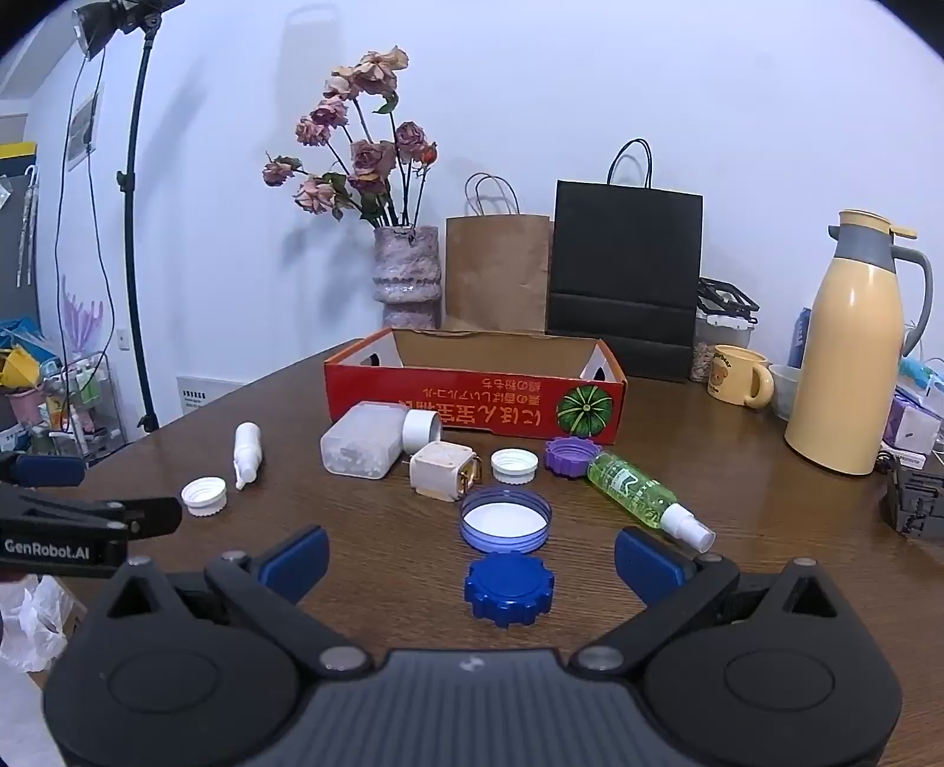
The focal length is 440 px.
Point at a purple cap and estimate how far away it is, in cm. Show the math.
Location: (569, 458)
Edges: (545, 451), (592, 461)
Size in the image = √((592 − 545)² + (461 − 451)²) = 48 px
Physical size ≈ 4.4 cm
Distance from the camera = focal length × physical size ÷ size in the image = 440 × 4.4 ÷ 48 = 40.3 cm
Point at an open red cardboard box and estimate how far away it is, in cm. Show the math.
Location: (472, 396)
Edges: (324, 369), (626, 392)
Size in the image = √((626 − 324)² + (392 − 369)²) = 303 px
Physical size ≈ 33.1 cm
Distance from the camera = focal length × physical size ÷ size in the image = 440 × 33.1 ÷ 303 = 48.1 cm
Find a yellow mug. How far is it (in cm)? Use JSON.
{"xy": [737, 375], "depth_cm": 59.3}
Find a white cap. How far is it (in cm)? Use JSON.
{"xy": [205, 496], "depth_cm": 31.1}
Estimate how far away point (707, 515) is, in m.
0.335
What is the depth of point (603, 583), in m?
0.266
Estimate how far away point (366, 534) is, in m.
0.311
